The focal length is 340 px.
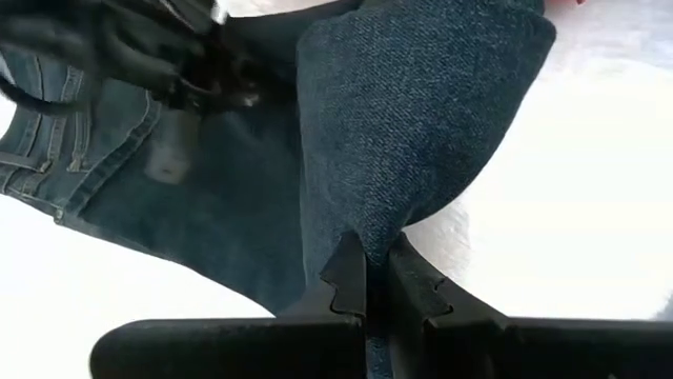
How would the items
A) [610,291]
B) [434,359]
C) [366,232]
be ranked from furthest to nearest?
1. [610,291]
2. [366,232]
3. [434,359]

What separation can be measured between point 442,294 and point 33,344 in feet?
1.821

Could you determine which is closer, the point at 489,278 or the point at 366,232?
the point at 366,232

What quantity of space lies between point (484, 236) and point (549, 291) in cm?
6.0

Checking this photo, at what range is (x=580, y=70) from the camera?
0.263m

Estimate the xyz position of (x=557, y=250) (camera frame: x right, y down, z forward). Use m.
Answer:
(0.166, 0.045, 0.256)

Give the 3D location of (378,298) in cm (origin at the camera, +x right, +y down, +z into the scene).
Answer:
(1.1, 2.9, 9.1)

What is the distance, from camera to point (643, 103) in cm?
24.8

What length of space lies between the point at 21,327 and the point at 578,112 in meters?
0.652

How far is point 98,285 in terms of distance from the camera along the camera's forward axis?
0.394 metres

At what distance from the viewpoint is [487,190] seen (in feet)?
0.903

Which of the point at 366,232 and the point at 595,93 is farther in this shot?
the point at 595,93

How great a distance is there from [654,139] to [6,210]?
0.699 meters

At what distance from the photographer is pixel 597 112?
0.842ft

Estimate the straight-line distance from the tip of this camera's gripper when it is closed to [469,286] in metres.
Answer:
0.197

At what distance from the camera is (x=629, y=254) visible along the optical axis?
242mm

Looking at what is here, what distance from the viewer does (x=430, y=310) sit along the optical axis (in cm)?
6.1

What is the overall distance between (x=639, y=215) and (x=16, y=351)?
2.202 feet

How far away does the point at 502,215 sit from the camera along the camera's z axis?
270 millimetres

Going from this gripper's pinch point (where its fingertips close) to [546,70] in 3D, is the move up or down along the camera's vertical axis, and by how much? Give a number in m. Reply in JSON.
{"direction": "up", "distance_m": 0.116}

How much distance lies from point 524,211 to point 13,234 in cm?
60.3

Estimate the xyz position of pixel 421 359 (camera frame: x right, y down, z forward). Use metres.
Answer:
(0.015, 0.031, 0.061)

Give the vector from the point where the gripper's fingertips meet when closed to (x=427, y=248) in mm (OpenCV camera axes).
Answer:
(64, 30, 176)

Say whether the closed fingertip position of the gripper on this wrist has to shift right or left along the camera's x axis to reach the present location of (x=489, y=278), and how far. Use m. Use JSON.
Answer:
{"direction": "right", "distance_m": 0.109}

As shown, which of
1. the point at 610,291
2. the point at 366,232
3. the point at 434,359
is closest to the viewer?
the point at 434,359

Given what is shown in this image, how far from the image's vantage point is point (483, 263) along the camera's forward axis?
27.1cm

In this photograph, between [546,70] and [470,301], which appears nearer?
[470,301]
